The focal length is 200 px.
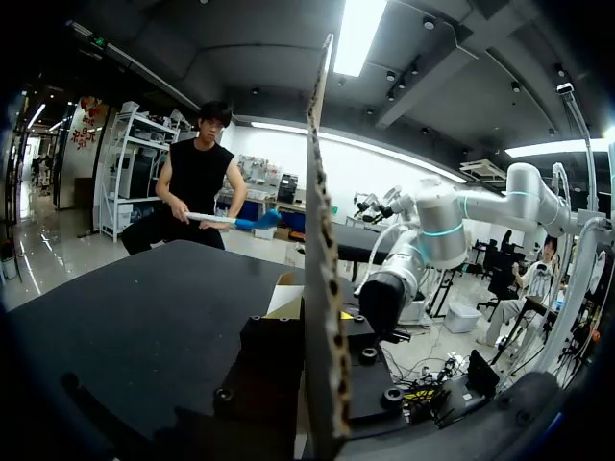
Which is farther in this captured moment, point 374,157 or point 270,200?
point 374,157

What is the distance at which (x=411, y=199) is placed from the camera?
1.326m

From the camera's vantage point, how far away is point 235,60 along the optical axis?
8.802 ft

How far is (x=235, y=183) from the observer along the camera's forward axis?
1.206m

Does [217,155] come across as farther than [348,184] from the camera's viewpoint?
No

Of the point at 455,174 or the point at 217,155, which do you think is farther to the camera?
the point at 455,174

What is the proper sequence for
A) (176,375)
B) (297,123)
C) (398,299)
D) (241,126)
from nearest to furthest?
(176,375) < (398,299) < (297,123) < (241,126)

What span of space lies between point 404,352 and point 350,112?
477.7 centimetres

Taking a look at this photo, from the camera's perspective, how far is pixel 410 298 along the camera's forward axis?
347 mm

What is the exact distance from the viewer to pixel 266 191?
487.1cm

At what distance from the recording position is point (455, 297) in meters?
2.706

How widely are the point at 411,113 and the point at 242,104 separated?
403.6cm

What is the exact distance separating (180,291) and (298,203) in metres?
4.341

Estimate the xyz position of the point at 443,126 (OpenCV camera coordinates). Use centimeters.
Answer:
(311.9, -230.7, 355.1)

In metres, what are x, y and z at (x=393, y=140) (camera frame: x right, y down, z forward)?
(2.044, -2.059, 4.334)

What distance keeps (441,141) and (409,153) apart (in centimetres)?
114.0

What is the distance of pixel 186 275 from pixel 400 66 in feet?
11.677

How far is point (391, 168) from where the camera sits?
4.920m

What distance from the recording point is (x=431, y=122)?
11.839 ft

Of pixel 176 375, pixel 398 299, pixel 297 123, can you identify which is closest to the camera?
pixel 176 375

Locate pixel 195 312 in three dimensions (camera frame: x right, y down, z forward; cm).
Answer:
(-21.8, 16.8, 32.0)

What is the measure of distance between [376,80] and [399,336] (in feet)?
12.754

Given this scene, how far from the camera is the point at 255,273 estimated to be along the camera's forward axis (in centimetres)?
58.5
